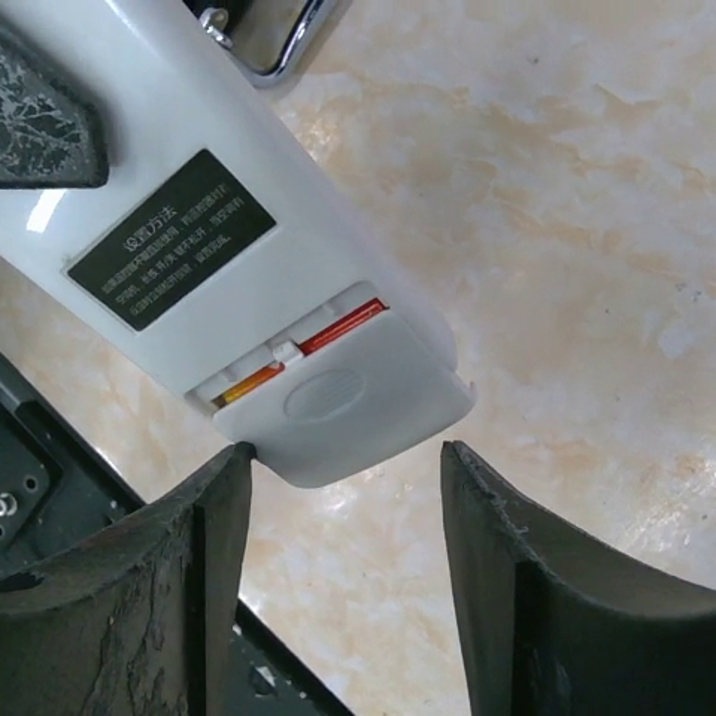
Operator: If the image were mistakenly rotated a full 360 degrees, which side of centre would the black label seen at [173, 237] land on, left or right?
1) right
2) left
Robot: 2
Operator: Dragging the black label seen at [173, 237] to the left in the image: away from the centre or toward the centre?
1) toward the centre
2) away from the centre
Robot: 2
